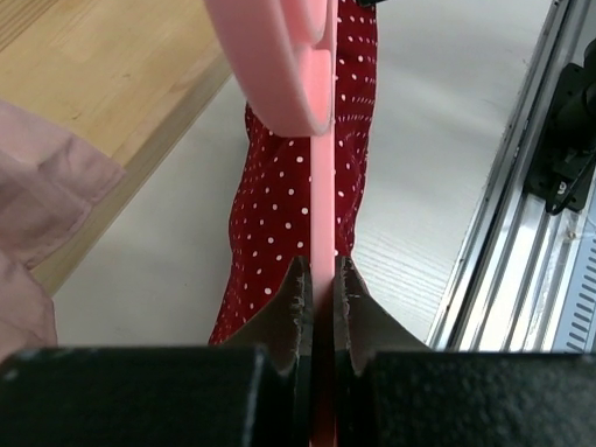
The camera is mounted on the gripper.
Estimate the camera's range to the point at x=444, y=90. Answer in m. Approximately 0.547 m.
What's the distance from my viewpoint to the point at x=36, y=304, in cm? Looks like 16.7 cm.
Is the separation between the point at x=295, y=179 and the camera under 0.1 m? No
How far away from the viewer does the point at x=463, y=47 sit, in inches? 22.5 in or so.
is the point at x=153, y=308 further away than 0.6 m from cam No
